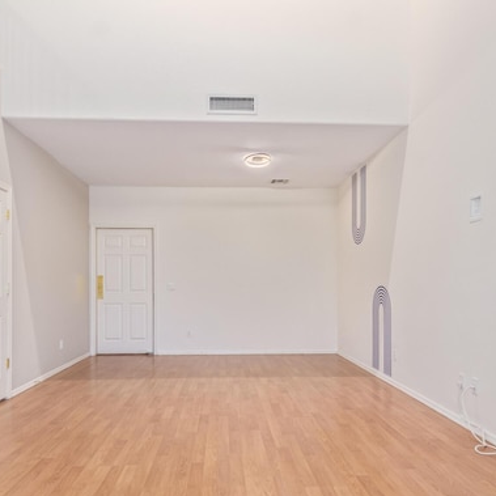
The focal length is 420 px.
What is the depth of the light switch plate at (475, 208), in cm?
311.7
